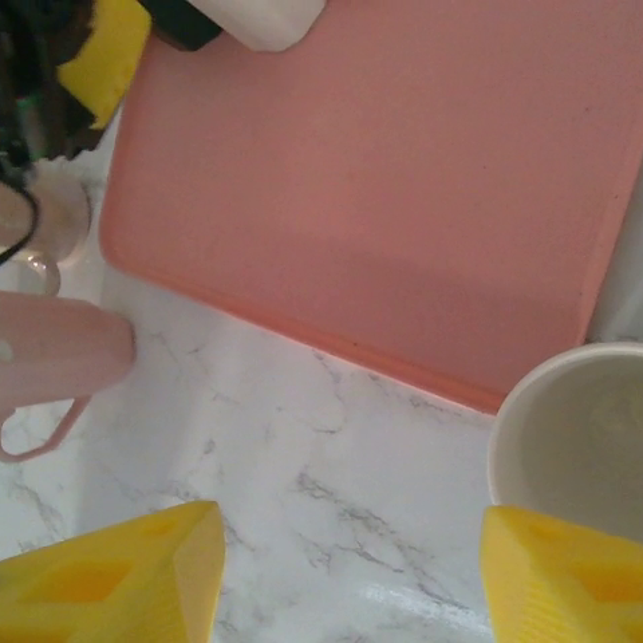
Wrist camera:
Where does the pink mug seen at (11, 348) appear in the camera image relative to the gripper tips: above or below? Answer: above
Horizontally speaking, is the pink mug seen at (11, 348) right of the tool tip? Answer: no
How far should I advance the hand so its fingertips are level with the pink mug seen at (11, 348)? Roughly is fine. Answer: 226 millimetres
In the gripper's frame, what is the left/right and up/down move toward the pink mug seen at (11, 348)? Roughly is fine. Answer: 219 millimetres to the left; 81 millimetres down
